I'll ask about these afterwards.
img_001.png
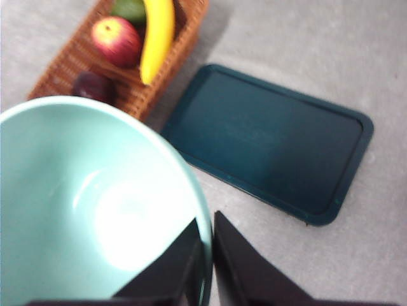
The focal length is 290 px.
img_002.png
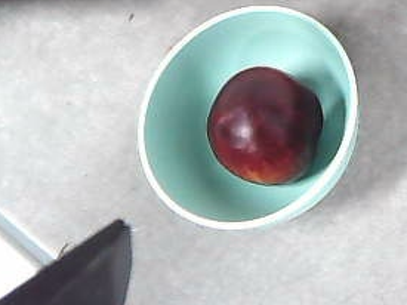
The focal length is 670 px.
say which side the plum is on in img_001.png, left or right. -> left
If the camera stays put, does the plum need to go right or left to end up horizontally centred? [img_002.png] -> left
